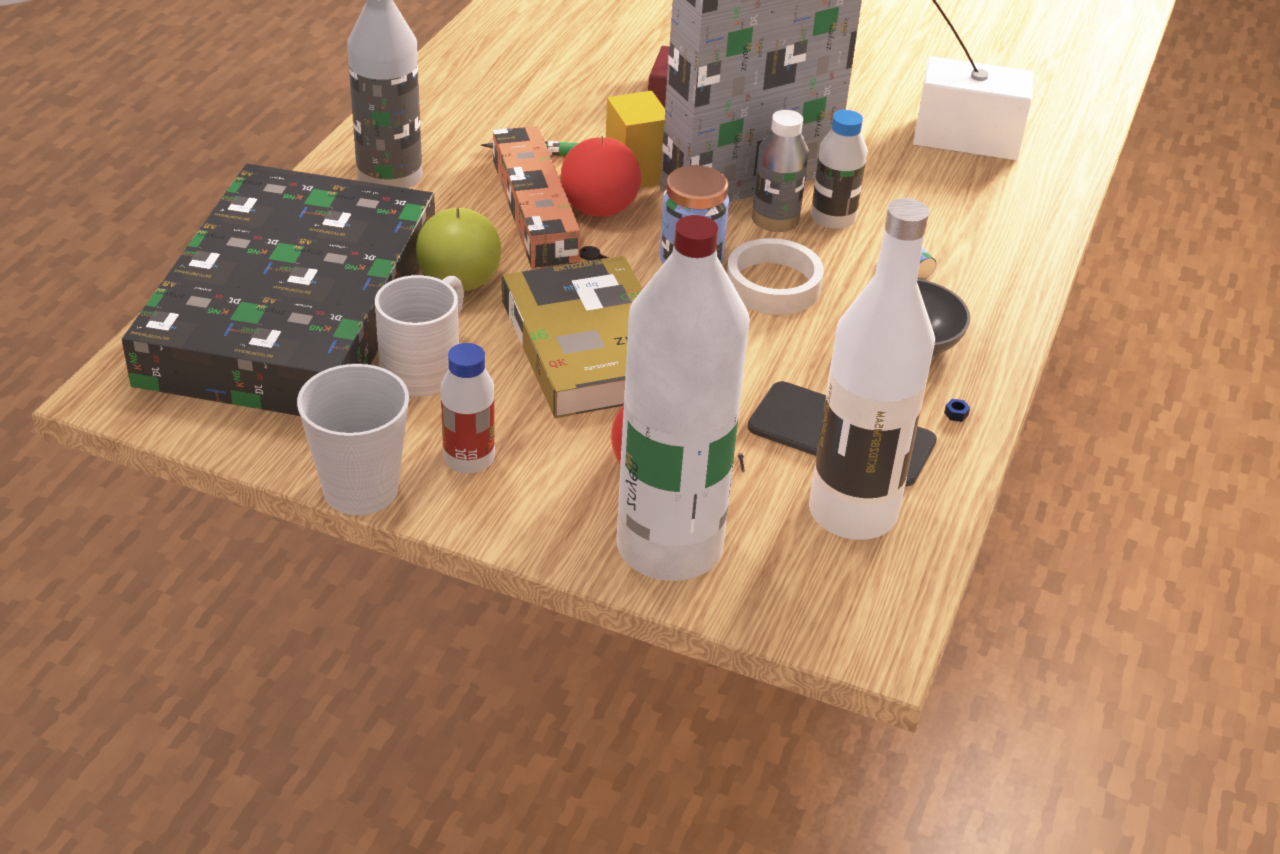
> depth from camera for the box @ (276, 288)
[a] 1.52 m
[b] 0.83 m
a
> Which is the more distant of the bottle @ (681, 410) and the key @ (591, 253)?
[a] the bottle
[b] the key
b
> From the camera's viewpoint, is pixel (511, 259) closer in than pixel (866, 431)?
[a] Yes
[b] No
b
